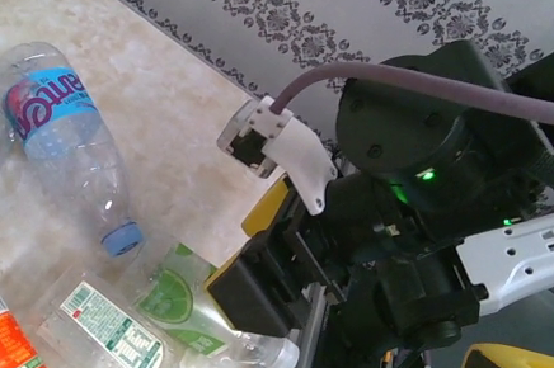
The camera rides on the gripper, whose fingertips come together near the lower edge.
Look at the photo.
Along the tool axis, the orange-labelled bottle @ (0,357) sits beyond the tool tip by 146 mm.
The left/right displacement of the orange-labelled bottle @ (0,357) relative to the tool tip is 123 mm left.
